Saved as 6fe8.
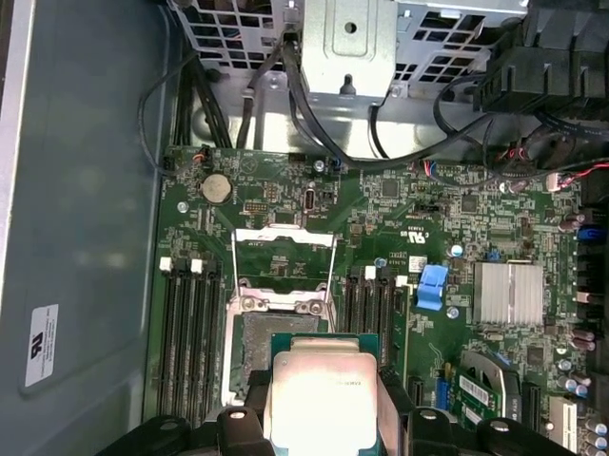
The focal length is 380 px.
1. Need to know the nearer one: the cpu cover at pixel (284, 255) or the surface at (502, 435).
the surface at (502, 435)
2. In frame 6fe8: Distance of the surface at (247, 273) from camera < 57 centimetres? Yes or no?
yes
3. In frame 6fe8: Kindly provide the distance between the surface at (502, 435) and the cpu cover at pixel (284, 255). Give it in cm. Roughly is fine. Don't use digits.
eighteen centimetres
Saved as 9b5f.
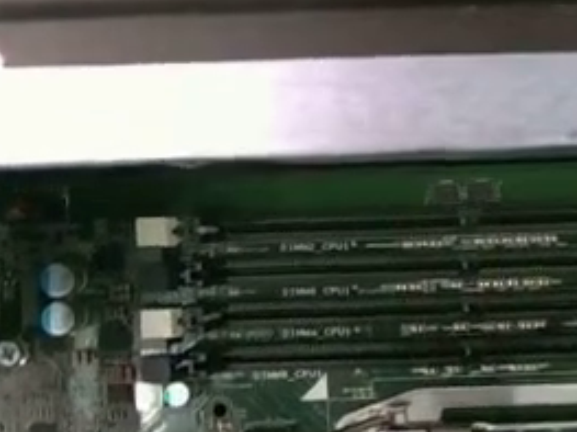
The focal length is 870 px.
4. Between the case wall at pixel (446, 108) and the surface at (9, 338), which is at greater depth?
the surface at (9, 338)
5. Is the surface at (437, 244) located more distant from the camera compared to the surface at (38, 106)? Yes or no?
yes
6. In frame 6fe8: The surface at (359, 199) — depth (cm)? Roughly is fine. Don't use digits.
twenty-seven centimetres
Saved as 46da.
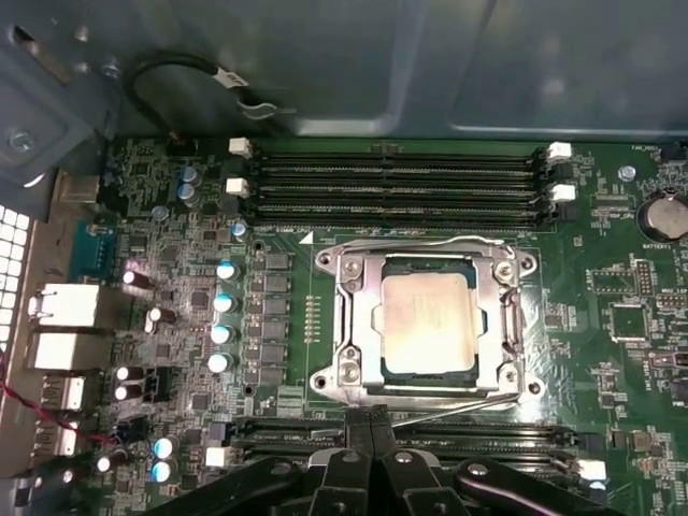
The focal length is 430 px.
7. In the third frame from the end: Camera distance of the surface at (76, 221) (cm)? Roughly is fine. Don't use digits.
seventeen centimetres
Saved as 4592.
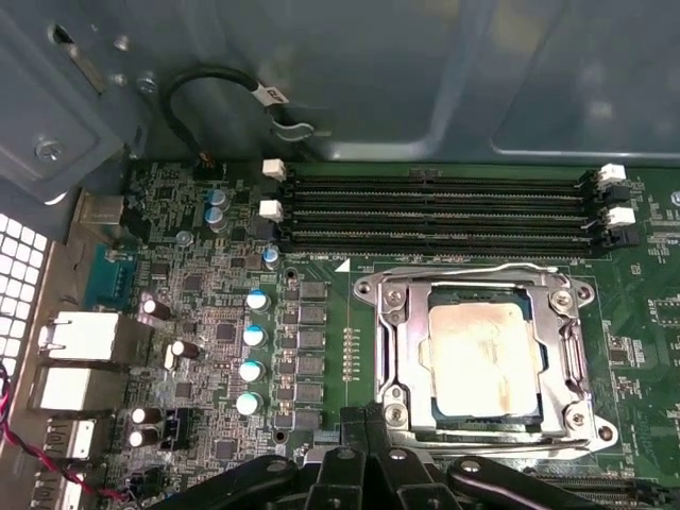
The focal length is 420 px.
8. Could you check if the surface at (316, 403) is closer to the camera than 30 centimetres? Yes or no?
yes
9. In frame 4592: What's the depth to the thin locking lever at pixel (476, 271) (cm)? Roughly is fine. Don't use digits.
eighteen centimetres
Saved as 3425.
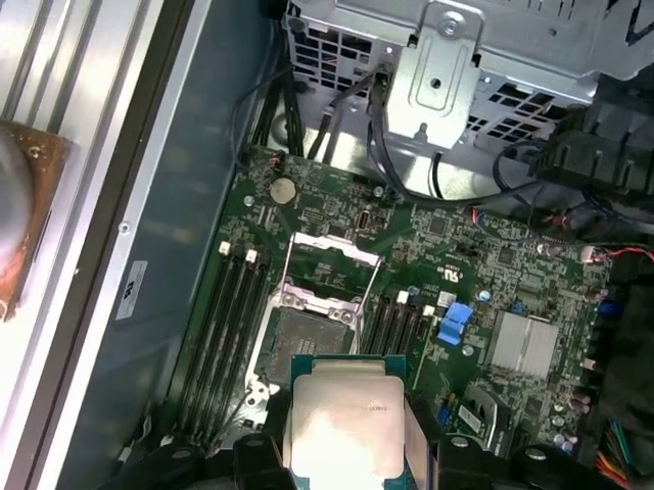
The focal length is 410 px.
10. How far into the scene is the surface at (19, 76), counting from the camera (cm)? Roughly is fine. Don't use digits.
thirty-four centimetres
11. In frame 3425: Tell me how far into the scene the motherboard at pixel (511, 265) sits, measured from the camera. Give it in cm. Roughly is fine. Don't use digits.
thirty-two centimetres
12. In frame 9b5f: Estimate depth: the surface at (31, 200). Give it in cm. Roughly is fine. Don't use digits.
twenty-two centimetres
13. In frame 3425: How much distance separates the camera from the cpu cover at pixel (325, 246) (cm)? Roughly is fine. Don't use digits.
twenty-seven centimetres
